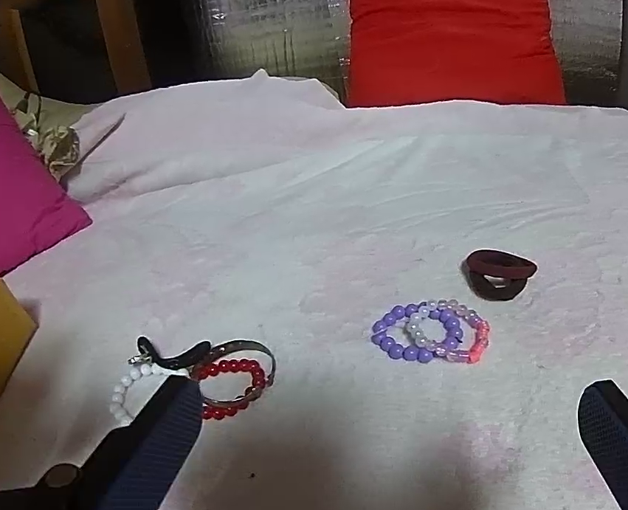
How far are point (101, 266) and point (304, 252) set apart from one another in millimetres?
237

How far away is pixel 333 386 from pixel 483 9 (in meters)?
0.76

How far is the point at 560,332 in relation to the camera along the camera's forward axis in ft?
0.88

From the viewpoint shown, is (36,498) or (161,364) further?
(161,364)

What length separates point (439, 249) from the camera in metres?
0.37

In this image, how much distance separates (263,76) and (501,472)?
67.4 cm

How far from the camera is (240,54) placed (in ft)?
3.42

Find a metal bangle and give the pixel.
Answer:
(262, 366)

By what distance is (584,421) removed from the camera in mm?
94

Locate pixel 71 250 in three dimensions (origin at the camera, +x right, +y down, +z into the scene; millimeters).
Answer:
(-310, -4, 517)

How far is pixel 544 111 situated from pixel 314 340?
1.671 ft

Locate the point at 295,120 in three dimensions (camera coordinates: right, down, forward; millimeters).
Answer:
(-30, -190, 628)

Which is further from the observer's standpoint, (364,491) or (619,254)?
(619,254)

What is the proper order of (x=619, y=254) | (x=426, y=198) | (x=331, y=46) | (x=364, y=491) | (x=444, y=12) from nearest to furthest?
(x=364, y=491)
(x=619, y=254)
(x=426, y=198)
(x=444, y=12)
(x=331, y=46)

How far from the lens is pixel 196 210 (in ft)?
1.73

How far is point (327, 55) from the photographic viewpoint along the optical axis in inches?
39.25

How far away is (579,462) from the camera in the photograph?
0.19m

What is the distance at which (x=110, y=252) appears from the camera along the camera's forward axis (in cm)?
48.5
